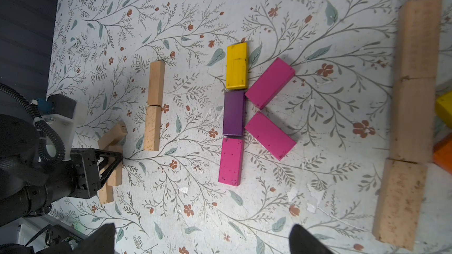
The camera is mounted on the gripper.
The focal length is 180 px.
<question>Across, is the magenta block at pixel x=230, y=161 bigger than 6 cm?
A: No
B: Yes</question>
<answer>A</answer>
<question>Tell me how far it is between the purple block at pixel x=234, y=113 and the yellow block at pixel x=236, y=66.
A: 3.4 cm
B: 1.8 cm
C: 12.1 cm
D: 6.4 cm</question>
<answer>D</answer>
